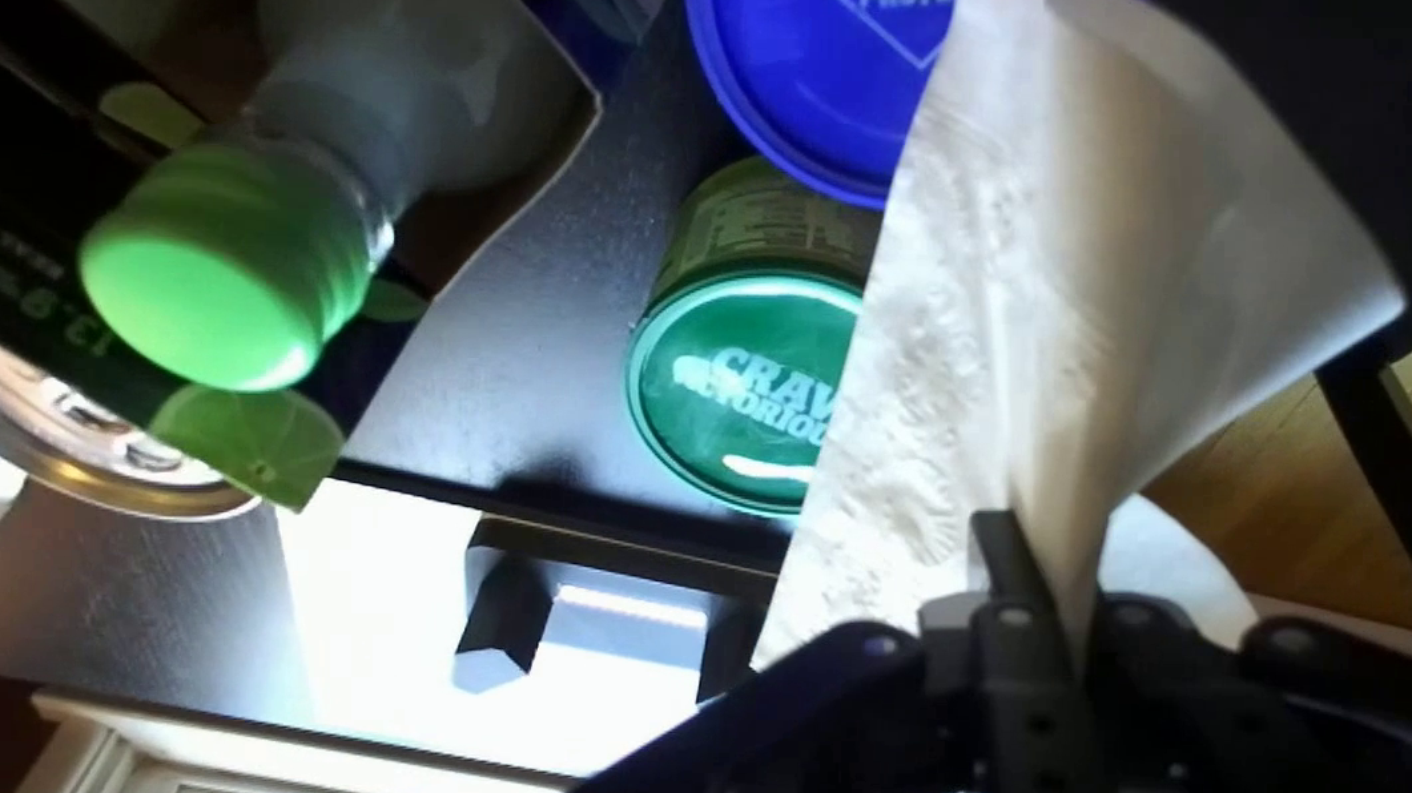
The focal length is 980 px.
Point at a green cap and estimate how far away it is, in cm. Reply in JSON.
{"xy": [222, 262], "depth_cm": 11.1}
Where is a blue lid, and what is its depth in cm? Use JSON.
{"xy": [820, 43], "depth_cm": 19.2}
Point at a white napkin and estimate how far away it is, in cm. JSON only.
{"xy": [1127, 272], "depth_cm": 14.5}
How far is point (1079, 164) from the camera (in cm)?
14.6
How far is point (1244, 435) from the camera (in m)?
1.406
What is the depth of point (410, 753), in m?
1.039
